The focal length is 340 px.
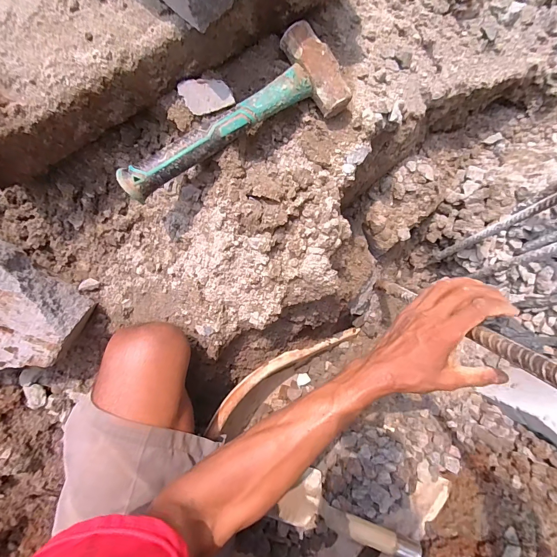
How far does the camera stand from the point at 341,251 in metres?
0.459

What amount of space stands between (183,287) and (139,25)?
0.304m

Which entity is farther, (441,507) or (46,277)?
(441,507)

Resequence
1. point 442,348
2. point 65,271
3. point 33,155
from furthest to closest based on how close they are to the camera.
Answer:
point 65,271
point 33,155
point 442,348

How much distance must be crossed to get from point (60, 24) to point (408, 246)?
62.5 cm

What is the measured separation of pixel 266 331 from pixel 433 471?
40.6 cm

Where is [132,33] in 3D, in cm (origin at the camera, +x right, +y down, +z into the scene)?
(-15.3, -25.6, 35.0)

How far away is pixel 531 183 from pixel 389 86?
296 mm

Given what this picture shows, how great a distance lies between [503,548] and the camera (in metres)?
0.484

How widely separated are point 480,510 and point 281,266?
1.681ft

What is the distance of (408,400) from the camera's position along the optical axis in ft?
2.239

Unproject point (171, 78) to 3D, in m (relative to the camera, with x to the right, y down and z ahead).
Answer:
(-0.123, -0.231, 0.389)

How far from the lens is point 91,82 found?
0.347 meters

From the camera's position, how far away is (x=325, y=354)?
2.160ft

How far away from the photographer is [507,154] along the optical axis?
0.596 metres

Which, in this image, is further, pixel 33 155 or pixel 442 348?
pixel 33 155

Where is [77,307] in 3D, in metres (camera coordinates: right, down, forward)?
(-0.272, 0.039, 0.453)

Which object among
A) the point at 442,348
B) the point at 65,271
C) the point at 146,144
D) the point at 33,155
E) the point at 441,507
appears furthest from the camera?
the point at 441,507

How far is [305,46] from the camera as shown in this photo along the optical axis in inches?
15.15

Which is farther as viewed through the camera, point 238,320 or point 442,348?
point 238,320

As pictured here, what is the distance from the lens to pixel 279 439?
1.156 ft

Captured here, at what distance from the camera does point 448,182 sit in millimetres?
607

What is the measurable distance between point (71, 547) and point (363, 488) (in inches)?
19.02
